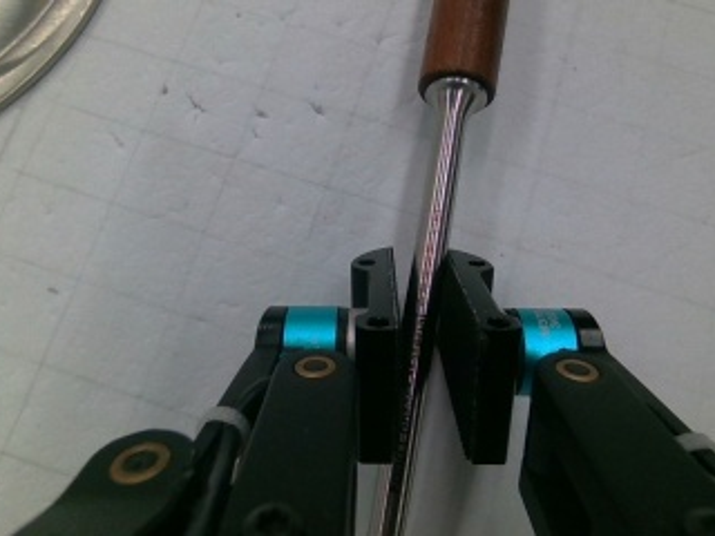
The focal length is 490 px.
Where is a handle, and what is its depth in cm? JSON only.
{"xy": [452, 50], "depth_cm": 9.4}
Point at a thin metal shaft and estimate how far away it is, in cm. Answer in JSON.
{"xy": [454, 94], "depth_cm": 9.3}
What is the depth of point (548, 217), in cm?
11.8
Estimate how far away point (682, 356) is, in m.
0.112
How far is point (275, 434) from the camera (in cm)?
5.6
